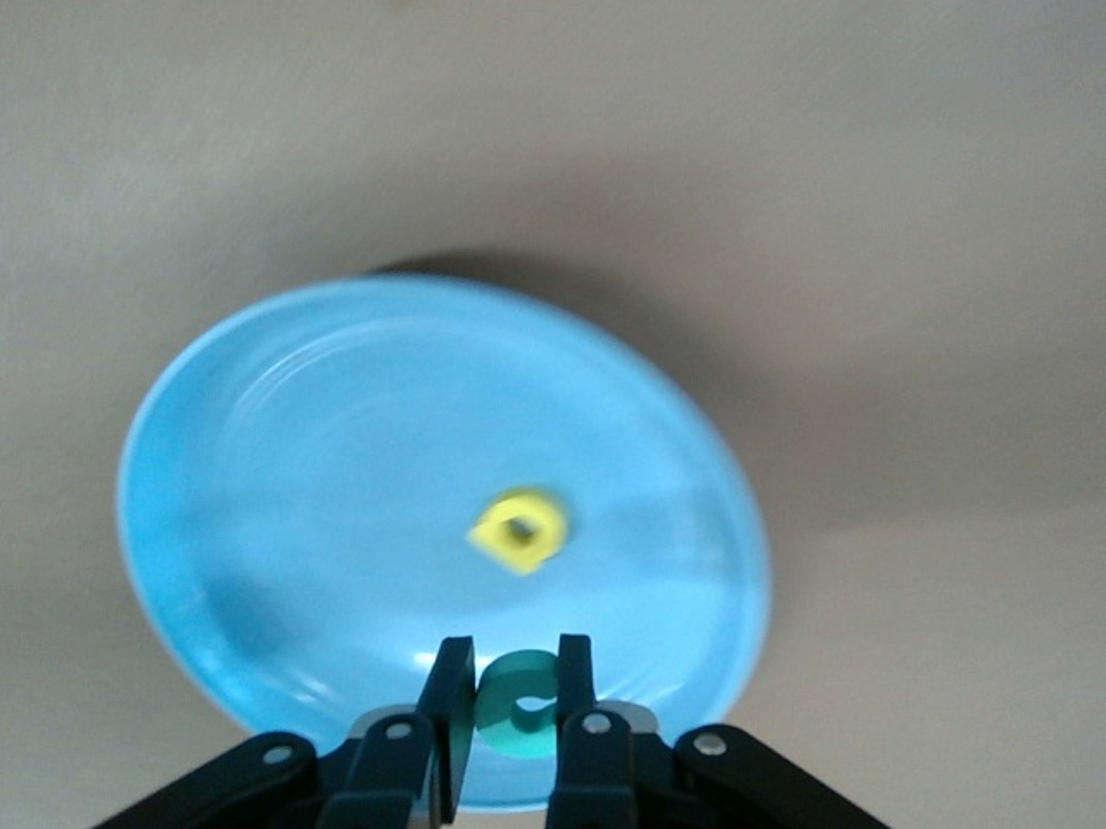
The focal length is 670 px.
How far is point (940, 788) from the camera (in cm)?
24.8
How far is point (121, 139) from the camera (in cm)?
17.8
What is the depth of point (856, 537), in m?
0.21
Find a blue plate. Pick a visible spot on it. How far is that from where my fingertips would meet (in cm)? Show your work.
Where the fingertips would meet: pixel (516, 675), depth ~ 16.4 cm
Blue plate: pixel (317, 456), depth ~ 20.8 cm
Ahead = object depth - fingertip depth = 20.8 - 16.4 = 4.4 cm
Right of the fingertips ~ -6.5 cm
Down from the fingertips ~ -5.1 cm
Total distance = sqrt(ahead**2 + right**2 + down**2) = sqrt(4.4**2 + (-6.5)**2 + (-5.1)**2) = 9.4 cm
